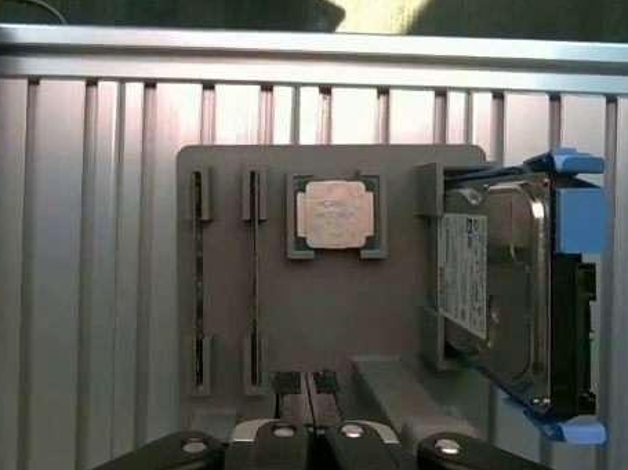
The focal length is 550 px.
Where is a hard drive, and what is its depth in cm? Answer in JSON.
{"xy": [515, 298], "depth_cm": 23.7}
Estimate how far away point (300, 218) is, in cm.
35.0
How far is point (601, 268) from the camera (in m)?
0.371
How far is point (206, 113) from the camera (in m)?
0.373
